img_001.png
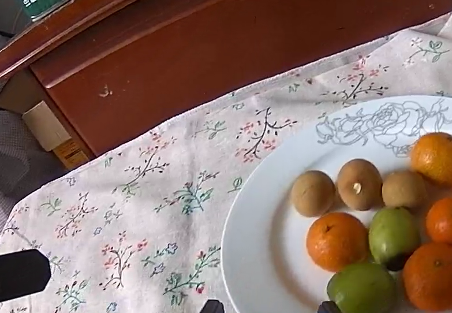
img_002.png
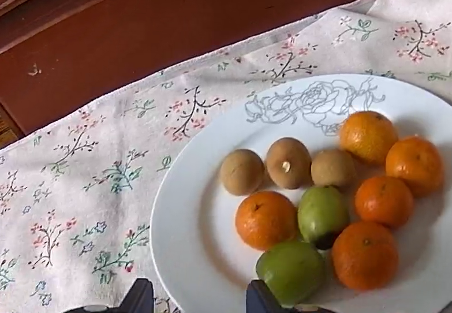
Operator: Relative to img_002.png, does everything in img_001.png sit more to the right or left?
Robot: right
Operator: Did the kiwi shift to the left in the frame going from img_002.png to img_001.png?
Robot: no
